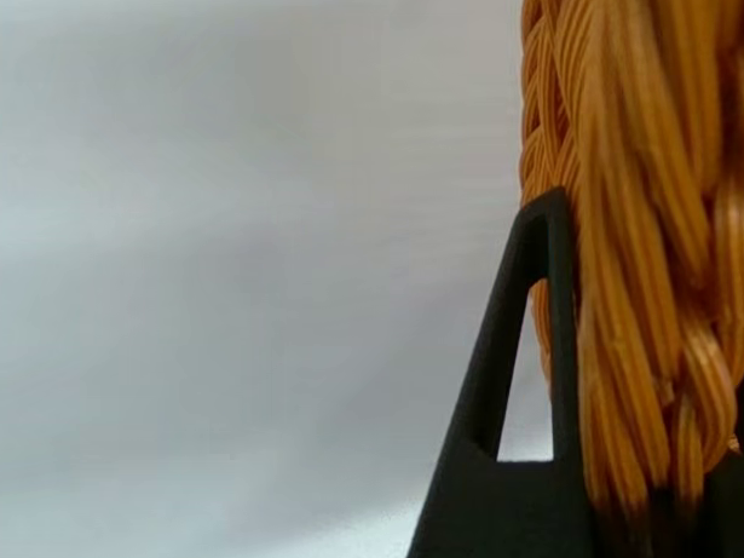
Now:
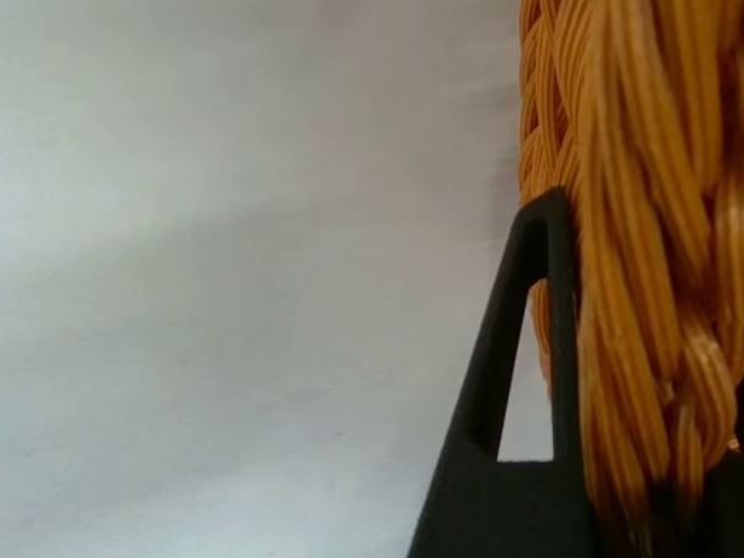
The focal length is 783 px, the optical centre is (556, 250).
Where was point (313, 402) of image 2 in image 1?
[286, 291]
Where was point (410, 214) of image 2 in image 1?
[374, 136]
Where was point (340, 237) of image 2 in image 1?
[317, 148]
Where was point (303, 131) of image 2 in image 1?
[294, 55]
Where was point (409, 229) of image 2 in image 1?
[373, 148]
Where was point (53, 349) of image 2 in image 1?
[83, 212]
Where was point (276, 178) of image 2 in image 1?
[271, 91]
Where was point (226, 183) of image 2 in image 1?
[232, 90]
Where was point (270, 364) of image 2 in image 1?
[253, 252]
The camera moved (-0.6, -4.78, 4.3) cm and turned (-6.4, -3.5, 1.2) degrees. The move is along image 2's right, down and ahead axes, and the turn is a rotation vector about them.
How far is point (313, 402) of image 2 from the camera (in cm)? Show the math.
In image 1: (286, 291)
Lens distortion: small
With the camera's turn undone = (286, 291) rotated by (6.4, 3.5, -1.2) degrees = (338, 209)
Shift in y = 209 − 402 = -193 px
Pixels from centre = 209 − 250 = -41 px
Depth = (focal length × move down − pixels from centre × move ahead) ÷ shift = (783 × (-4.78) − (-41) × 4.3) ÷ (-193) = (-3742.74 − (-176.3)) ÷ (-193) = -3566.44 ÷ (-193) = 18.5 cm
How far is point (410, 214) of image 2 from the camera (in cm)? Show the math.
In image 1: (374, 136)
Lens distortion: small
With the camera's turn undone = (374, 136) rotated by (6.4, 3.5, -1.2) degrees = (417, 50)
Shift in y = 50 − 214 = -164 px
Pixels from centre = 50 − 250 = -200 px
Depth = (focal length × move down − pixels from centre × move ahead) ÷ shift = (783 × (-4.78) − (-200) × 4.3) ÷ (-164) = (-3742.74 − (-860)) ÷ (-164) = -2882.74 ÷ (-164) = 17.6 cm
